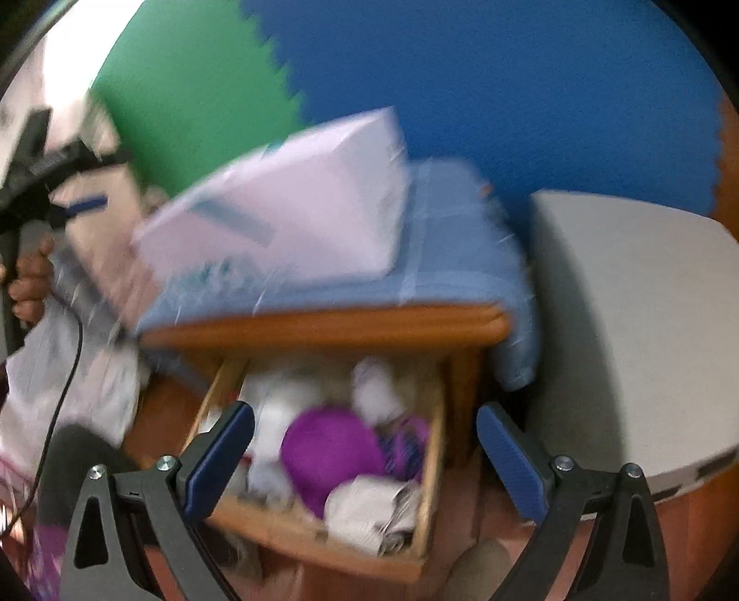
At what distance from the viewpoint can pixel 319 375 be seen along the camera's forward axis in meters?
0.469

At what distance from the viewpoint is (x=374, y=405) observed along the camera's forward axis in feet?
1.208

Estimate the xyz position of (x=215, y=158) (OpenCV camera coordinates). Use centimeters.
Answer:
(-38.5, -41.7, 57.6)

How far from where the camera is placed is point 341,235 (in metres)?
0.203

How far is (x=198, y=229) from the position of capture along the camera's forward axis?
0.709 feet

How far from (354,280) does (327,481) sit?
0.747ft

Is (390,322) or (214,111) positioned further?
(214,111)

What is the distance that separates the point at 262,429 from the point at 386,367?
20.0 cm

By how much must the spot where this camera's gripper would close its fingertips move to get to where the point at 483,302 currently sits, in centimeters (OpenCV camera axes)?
(8.2, -4.8, 5.4)

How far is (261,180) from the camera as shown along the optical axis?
0.174 meters

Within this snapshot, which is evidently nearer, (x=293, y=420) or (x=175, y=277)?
(x=175, y=277)

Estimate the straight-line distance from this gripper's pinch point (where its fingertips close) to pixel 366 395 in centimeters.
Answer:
26.1

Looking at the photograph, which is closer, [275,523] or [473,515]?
[275,523]

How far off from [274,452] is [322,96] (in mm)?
617

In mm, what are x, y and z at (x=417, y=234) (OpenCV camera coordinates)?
(54, -85, 271)

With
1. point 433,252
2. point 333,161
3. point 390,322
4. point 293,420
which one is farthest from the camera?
point 293,420

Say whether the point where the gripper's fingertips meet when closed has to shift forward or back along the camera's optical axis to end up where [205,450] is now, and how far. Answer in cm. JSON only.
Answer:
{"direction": "back", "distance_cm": 5.5}

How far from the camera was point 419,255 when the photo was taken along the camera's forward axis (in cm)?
24.3

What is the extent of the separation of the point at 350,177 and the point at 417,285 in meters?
0.092

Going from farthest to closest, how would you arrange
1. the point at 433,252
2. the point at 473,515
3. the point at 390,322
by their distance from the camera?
the point at 473,515 > the point at 433,252 > the point at 390,322

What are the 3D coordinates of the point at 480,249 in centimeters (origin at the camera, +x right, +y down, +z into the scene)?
(10.1, -6.1, 22.7)

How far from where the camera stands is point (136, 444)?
779 mm

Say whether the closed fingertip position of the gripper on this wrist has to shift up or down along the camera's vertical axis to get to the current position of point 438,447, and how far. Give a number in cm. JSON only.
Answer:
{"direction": "down", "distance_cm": 10.0}

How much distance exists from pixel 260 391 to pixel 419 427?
0.240 metres

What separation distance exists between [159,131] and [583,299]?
99.5 cm

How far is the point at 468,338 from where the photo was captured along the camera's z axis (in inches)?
7.40

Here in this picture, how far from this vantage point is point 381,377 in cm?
38.3
